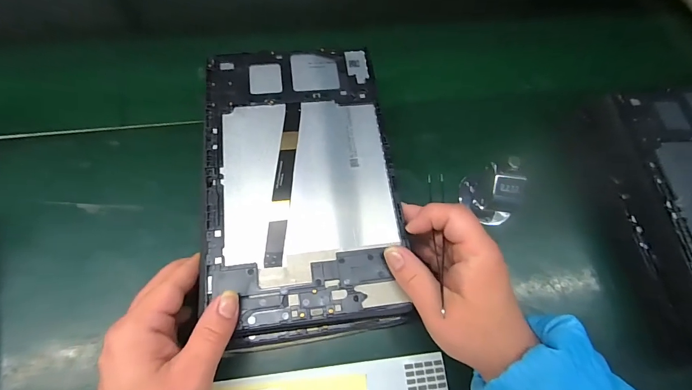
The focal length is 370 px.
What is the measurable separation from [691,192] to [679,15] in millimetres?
332

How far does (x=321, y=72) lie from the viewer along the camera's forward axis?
0.34 metres

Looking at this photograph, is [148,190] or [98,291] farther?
[148,190]

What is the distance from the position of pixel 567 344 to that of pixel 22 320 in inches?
15.51

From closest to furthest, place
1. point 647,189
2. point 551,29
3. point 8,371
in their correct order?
point 8,371 < point 647,189 < point 551,29

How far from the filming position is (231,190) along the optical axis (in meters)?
0.29

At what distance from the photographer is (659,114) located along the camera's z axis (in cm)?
34.3

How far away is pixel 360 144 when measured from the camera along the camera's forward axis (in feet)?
1.02

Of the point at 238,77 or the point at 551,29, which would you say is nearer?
the point at 238,77

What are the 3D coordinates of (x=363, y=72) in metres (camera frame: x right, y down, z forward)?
(0.016, -0.114, 0.340)

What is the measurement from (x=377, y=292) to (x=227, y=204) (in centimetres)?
13.3

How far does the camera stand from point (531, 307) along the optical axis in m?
0.33

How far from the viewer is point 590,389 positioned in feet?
0.72

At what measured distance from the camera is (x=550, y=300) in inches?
12.96

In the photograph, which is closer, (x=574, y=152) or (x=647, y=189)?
(x=647, y=189)

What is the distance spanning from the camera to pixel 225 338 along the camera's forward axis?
237 millimetres

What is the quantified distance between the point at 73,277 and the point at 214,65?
215 millimetres

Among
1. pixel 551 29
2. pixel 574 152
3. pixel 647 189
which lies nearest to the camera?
pixel 647 189

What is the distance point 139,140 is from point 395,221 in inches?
10.21

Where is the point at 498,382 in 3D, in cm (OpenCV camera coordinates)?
(9.4, 11.5, 22.6)

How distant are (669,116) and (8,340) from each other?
1.958 feet

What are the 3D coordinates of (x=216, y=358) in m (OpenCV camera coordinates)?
(-0.082, 0.103, 0.232)

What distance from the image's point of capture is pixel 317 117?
0.32 metres
